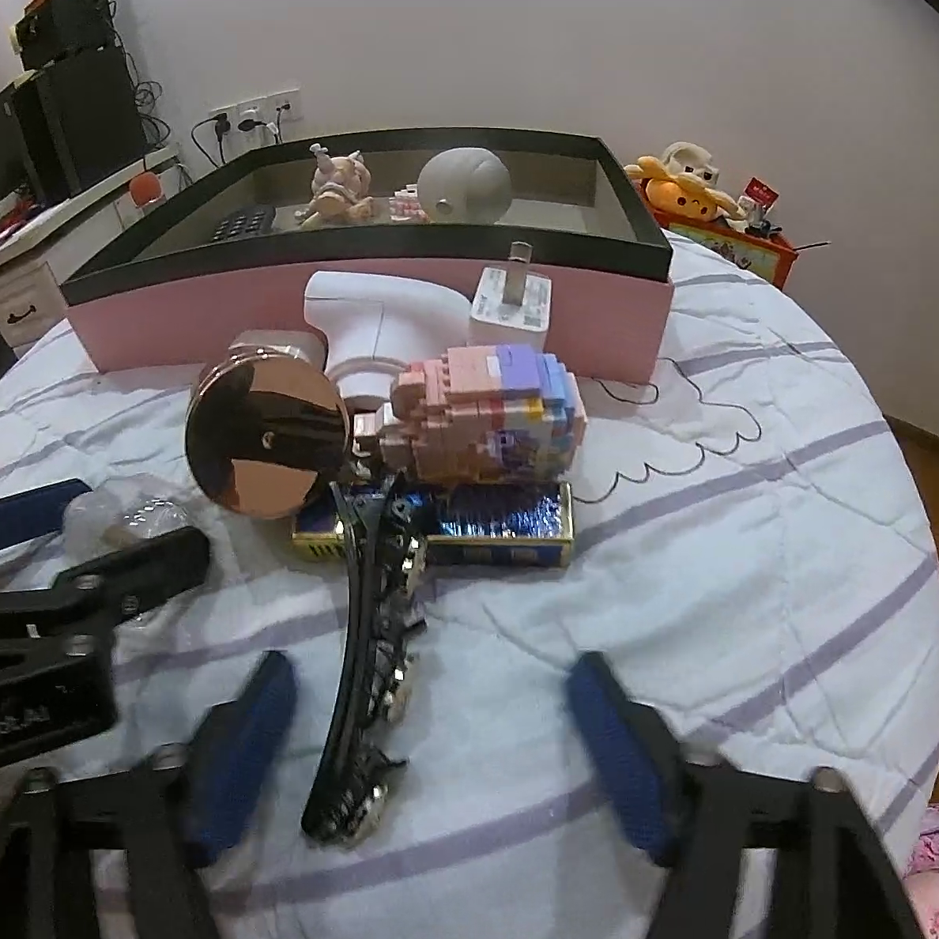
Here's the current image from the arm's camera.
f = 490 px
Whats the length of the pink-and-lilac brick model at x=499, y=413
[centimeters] 5.5 cm
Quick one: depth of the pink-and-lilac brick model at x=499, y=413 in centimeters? 11.5 cm
